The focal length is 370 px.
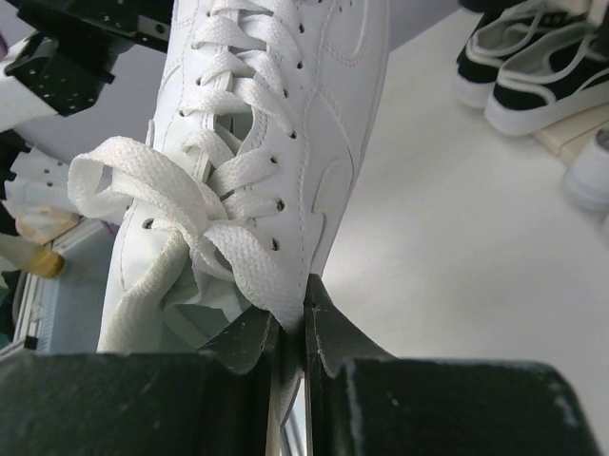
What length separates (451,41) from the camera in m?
0.68

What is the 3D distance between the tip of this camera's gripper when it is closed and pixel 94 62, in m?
0.29

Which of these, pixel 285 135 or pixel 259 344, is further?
pixel 285 135

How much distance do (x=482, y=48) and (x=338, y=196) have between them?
1.552 feet

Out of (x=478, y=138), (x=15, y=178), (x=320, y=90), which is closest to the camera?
(x=320, y=90)

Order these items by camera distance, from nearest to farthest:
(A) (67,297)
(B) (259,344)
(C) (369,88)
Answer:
(B) (259,344) → (C) (369,88) → (A) (67,297)

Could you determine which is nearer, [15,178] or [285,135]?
[285,135]

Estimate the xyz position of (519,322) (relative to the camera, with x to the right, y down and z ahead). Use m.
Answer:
(0.244, 0.104, 0.420)

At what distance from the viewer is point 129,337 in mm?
103

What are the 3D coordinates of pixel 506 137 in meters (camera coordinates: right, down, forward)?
(0.295, -0.137, 0.539)

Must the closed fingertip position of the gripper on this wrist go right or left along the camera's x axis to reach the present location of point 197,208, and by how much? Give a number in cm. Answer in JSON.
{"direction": "left", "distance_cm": 2.5}

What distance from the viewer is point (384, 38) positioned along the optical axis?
0.17m

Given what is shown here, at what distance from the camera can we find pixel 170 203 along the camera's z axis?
0.10 metres

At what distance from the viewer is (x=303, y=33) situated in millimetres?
137

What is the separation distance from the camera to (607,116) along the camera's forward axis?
0.46 m

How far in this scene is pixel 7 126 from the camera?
38.9 cm

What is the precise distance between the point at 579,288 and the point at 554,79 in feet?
0.81

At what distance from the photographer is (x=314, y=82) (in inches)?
5.46

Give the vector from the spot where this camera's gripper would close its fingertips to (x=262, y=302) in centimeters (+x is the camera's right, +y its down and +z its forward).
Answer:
(-0.8, -0.1, -4.7)

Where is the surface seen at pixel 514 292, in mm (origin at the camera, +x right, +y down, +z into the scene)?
(248, 72, 438)

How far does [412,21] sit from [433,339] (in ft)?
2.07

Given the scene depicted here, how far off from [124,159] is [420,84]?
66.7 centimetres

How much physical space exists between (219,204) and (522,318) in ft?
1.41

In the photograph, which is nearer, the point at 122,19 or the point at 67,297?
the point at 122,19

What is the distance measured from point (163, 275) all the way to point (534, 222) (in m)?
0.49

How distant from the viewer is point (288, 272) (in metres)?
0.12

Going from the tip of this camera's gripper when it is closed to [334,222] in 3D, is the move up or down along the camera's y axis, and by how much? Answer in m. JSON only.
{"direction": "up", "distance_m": 0.024}
